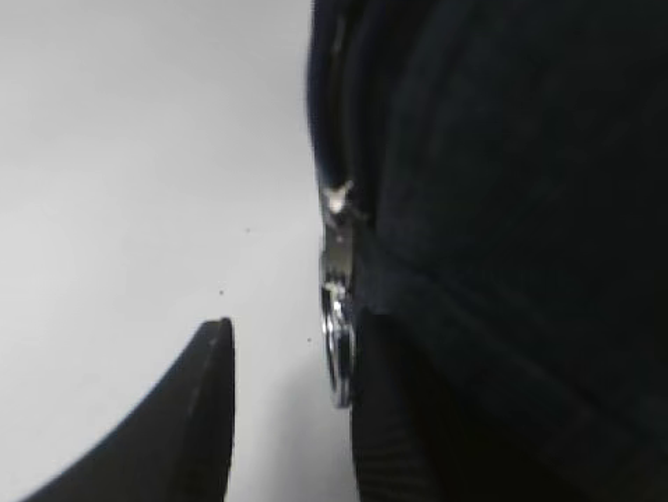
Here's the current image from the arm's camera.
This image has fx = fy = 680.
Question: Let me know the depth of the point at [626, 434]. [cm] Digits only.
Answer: 8.0

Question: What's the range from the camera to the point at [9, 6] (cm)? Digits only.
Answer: 24.8

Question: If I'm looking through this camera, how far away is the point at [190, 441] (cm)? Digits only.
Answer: 8.1

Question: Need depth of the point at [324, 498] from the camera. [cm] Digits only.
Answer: 15.2

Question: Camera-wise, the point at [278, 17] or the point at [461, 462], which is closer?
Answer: point at [461, 462]

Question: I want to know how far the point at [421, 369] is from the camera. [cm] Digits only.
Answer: 9.9

